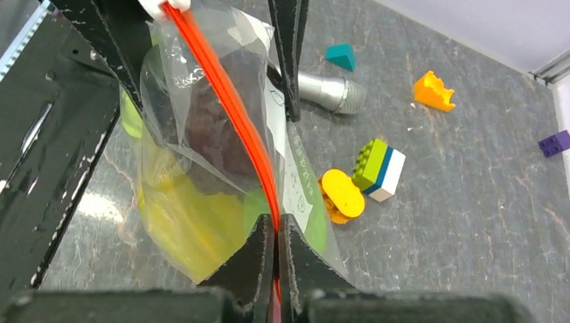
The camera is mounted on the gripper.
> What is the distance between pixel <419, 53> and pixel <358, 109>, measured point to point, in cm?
21.8 cm
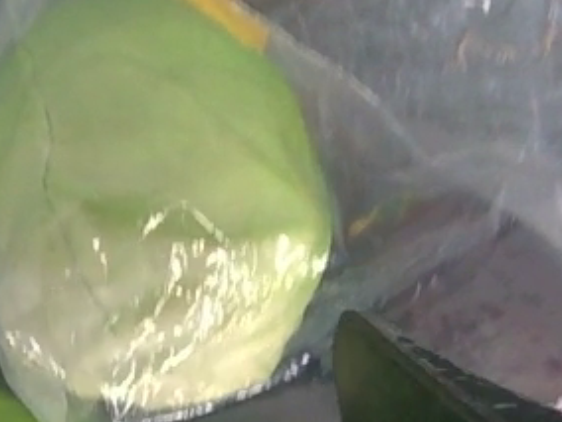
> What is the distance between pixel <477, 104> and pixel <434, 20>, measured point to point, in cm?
3.1 cm
